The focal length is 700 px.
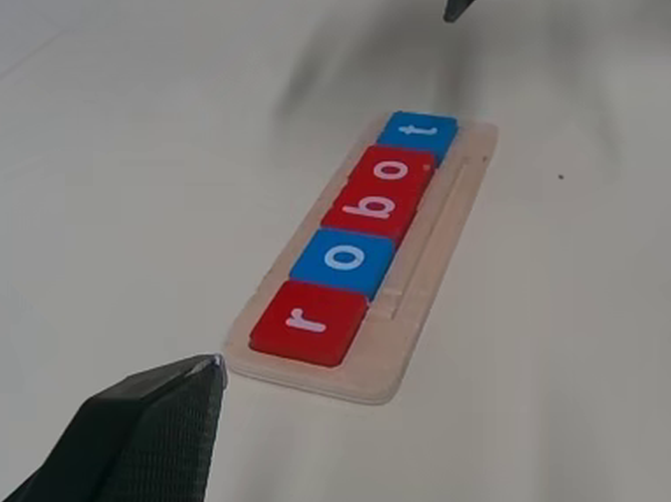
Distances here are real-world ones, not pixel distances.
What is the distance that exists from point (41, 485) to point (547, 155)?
0.994 ft

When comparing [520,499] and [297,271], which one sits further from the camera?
[297,271]

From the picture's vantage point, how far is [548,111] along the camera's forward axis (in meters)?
0.362

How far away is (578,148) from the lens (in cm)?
33.2

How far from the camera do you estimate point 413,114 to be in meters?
0.362

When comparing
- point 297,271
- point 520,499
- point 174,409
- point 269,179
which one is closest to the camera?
point 174,409

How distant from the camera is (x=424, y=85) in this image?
398 millimetres

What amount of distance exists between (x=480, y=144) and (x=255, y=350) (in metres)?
0.163

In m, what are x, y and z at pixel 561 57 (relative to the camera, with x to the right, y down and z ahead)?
(0.135, -0.116, 0.409)

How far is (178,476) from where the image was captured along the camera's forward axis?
3.30 inches

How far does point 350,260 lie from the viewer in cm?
26.9

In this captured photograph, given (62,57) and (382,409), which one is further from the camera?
(62,57)

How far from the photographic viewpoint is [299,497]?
0.665 ft

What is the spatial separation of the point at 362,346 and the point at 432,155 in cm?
11.9

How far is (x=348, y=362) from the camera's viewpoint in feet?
0.782

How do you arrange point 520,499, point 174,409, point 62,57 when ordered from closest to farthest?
point 174,409 < point 520,499 < point 62,57

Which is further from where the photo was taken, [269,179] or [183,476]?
[269,179]

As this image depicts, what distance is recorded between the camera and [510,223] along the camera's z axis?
292mm

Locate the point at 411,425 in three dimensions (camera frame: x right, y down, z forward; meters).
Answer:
(0.025, 0.056, 0.217)

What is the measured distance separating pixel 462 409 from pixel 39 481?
17.0 cm

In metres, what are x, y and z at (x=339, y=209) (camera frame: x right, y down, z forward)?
(0.003, -0.018, 0.298)

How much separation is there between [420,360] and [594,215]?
112 millimetres

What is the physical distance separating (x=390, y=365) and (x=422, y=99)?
0.197 meters
